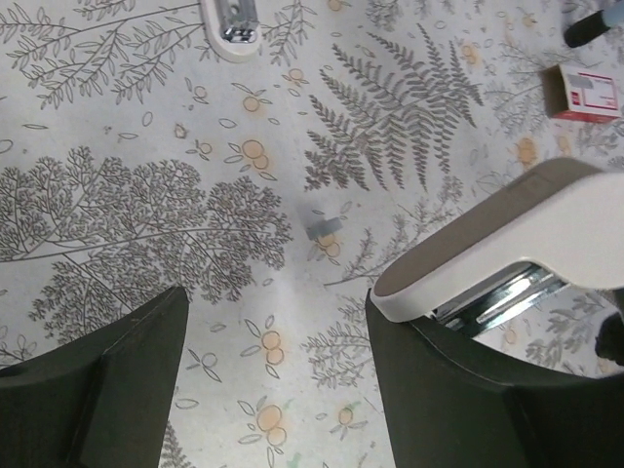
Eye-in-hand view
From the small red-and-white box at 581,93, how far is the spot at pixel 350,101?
20.0 cm
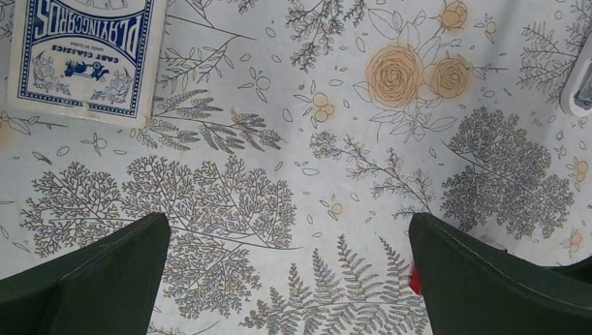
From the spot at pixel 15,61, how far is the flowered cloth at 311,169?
16.7 cm
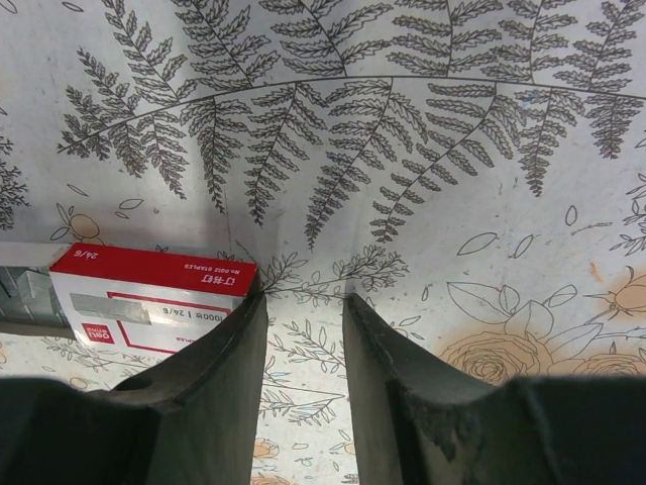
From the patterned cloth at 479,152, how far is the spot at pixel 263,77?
6.0 cm
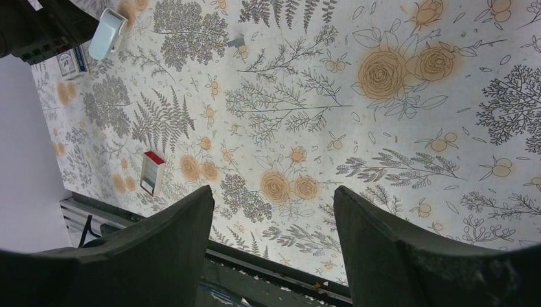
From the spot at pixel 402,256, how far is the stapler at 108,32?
47.5 cm
